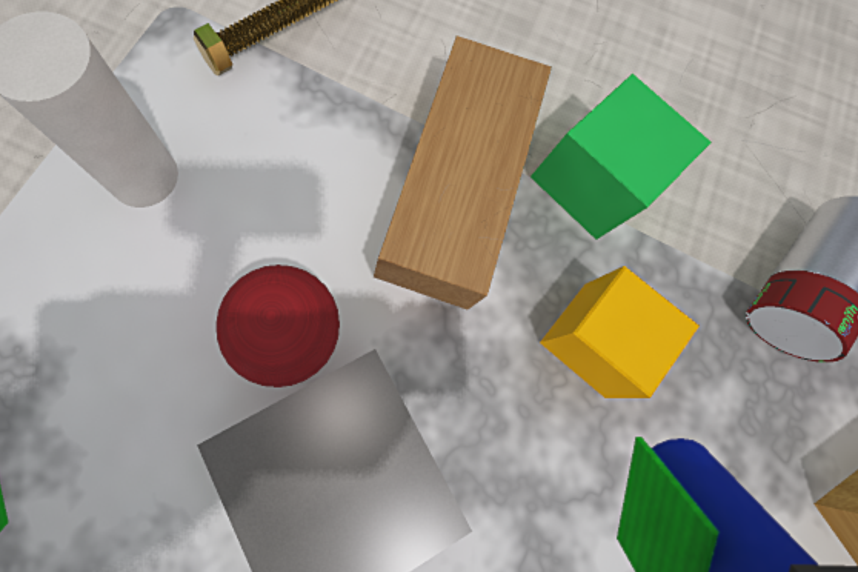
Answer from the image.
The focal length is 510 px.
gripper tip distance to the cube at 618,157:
16 centimeters.
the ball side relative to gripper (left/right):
Left.
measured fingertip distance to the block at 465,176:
14 centimeters.
